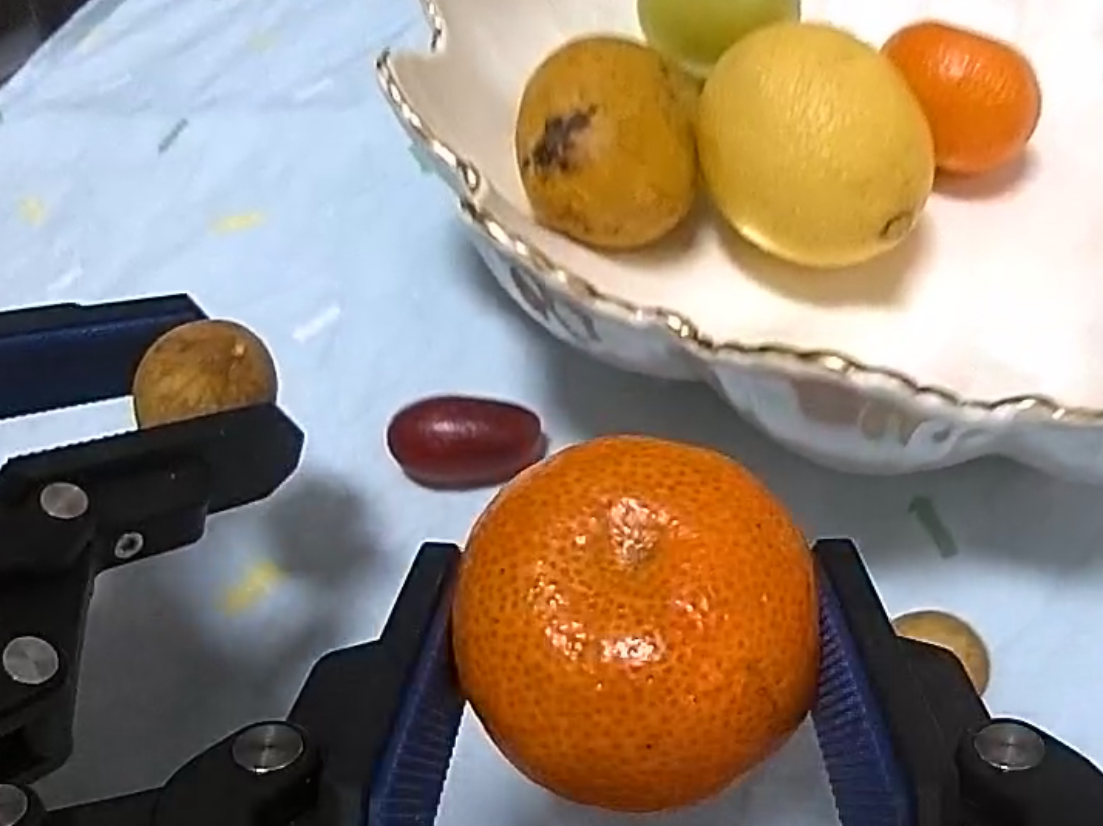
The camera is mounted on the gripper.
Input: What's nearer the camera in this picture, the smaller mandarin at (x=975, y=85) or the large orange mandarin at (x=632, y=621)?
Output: the large orange mandarin
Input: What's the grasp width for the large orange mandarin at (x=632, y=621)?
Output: 4.1 cm
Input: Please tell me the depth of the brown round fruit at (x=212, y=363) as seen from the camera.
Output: 15.0 cm
